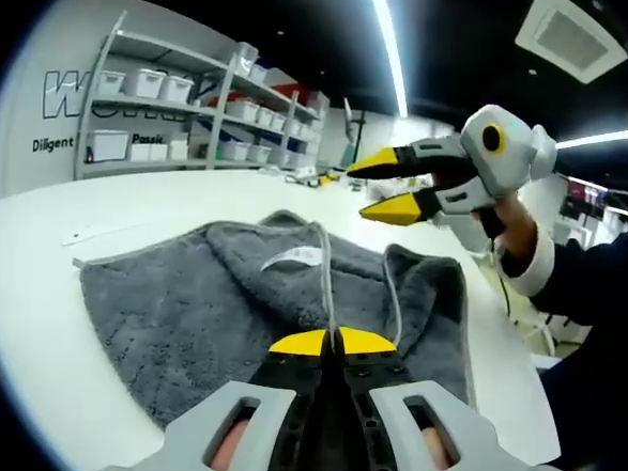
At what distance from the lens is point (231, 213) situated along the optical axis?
447mm

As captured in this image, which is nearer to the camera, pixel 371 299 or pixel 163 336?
pixel 163 336

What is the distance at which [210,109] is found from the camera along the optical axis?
2.04 metres

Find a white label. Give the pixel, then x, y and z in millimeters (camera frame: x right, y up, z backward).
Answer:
[294,256], at (-17, -19, -200)

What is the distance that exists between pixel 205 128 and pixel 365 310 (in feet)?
10.90

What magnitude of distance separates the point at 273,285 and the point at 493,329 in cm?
26.2

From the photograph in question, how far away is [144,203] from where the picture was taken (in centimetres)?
39.7

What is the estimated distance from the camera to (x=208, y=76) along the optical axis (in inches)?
84.95

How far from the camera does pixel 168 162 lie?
1941mm

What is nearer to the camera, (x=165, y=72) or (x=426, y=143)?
(x=426, y=143)

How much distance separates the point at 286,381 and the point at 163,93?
2381 mm

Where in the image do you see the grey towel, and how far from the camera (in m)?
(249,304), 0.179 m

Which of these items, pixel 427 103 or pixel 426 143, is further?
pixel 427 103

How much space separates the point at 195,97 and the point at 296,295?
3216mm

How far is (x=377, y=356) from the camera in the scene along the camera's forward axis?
0.08 meters

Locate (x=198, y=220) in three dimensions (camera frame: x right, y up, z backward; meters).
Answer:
(-0.208, 0.025, -0.371)

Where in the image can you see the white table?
(46, 294)

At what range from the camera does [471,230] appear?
94.5cm

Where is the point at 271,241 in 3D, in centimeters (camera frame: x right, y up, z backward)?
(-4.9, -0.7, -25.6)

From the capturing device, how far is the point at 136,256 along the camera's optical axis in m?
0.19
